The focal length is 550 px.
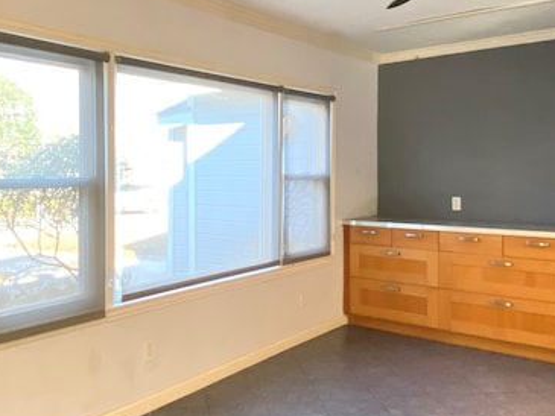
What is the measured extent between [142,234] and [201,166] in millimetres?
632

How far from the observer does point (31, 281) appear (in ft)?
8.03

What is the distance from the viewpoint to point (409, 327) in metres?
4.53

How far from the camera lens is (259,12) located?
360 cm

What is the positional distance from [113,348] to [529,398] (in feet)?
7.93

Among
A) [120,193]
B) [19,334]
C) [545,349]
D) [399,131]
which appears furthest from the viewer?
[399,131]

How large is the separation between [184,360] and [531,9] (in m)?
3.17

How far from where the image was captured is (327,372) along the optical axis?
12.0ft

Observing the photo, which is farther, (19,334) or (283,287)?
(283,287)

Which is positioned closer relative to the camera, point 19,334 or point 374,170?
point 19,334

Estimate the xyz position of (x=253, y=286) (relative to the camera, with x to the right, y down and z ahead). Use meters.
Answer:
(-0.18, 0.53, 3.76)

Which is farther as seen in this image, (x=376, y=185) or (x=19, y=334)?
(x=376, y=185)

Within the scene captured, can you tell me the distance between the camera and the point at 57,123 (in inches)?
98.6

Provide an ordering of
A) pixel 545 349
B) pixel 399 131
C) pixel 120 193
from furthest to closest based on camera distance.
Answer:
pixel 399 131 → pixel 545 349 → pixel 120 193

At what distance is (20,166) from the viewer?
2367mm

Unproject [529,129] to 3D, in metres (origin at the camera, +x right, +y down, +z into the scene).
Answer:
(1.97, -0.62, 4.45)

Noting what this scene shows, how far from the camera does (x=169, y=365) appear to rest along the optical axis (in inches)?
124

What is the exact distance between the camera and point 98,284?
107 inches

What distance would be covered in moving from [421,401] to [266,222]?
1507 mm

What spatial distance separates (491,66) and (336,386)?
288 cm

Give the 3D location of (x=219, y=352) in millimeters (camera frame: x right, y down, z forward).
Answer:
(-379, 929, 3508)

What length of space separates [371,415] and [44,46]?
2544 millimetres

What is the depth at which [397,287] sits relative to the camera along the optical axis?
4513 millimetres
